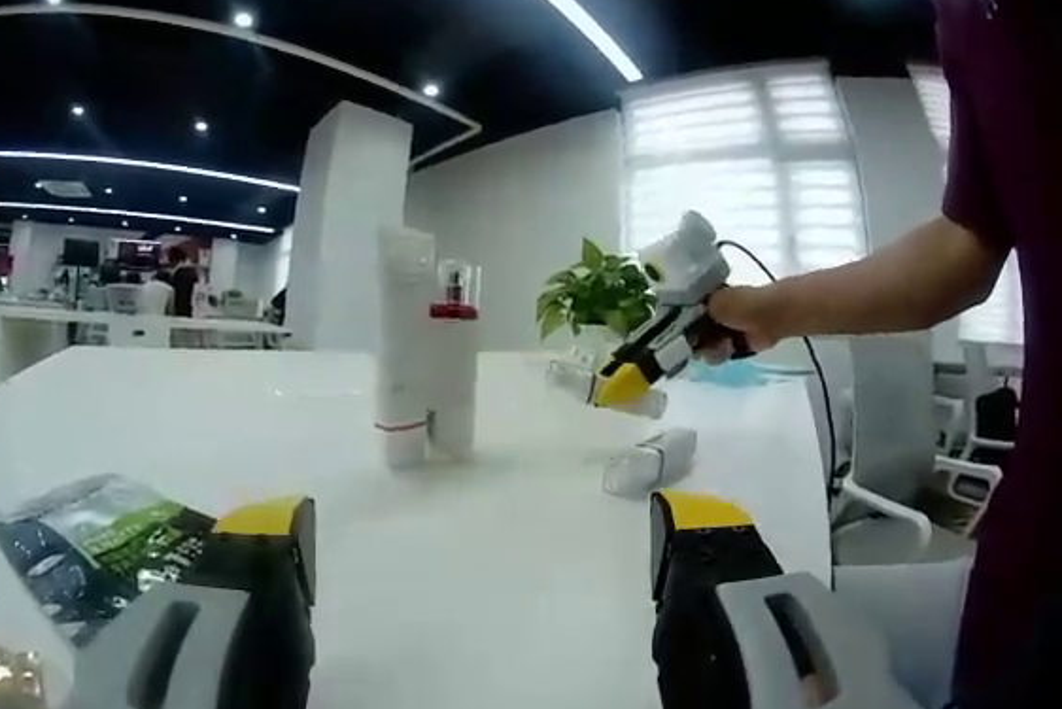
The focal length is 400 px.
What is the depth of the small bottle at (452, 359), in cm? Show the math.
Physical span ≈ 3.8 cm
Endpoints: (432, 359), (477, 360)
Apparent span = √((477 - 432)² + (360 - 359)²) = 45 px
Depth = focal length × physical span / apparent span = 400 × 3.8 / 45 = 33.8 cm
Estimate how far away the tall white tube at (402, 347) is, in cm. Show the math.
Physical span ≈ 3.6 cm
Endpoints: (378, 347), (425, 348)
Apparent span = √((425 - 378)² + (348 - 347)²) = 47 px
Depth = focal length × physical span / apparent span = 400 × 3.6 / 47 = 30.6 cm
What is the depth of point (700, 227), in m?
0.321
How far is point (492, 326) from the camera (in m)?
3.312
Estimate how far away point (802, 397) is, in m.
0.592
